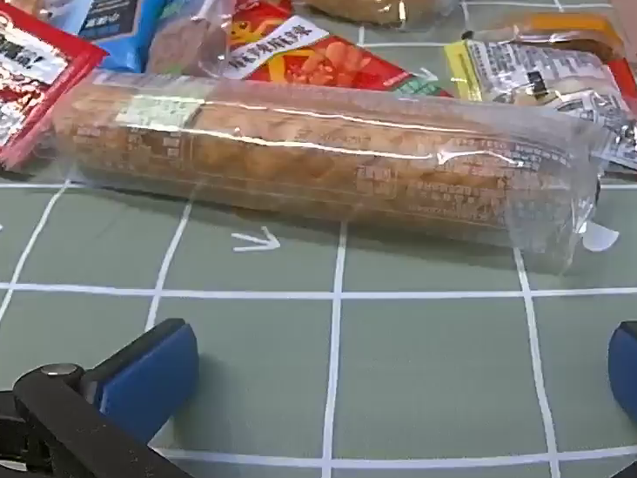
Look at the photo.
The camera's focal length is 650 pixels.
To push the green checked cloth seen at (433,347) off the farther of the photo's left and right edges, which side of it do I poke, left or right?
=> Right
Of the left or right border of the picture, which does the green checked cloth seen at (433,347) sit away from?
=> Left
